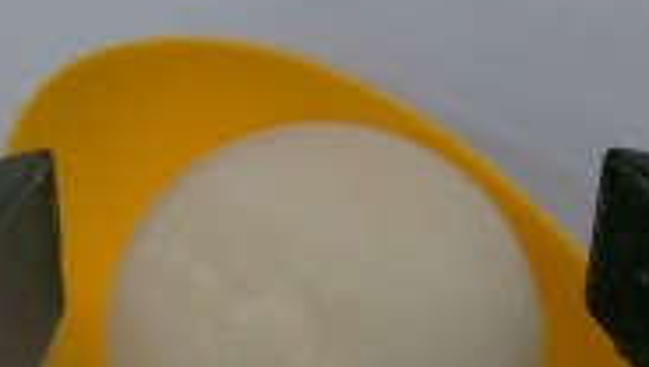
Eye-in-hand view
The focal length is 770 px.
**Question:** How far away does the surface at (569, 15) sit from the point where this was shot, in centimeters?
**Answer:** 21.2 cm

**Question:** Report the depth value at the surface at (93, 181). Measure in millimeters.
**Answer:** 147 mm

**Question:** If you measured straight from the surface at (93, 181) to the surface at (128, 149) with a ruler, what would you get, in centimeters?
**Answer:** 0.9 cm

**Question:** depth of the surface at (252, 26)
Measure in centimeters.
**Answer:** 21.1 cm

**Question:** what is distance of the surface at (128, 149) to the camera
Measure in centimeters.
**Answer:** 14.9 cm

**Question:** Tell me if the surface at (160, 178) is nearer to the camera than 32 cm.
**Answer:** Yes

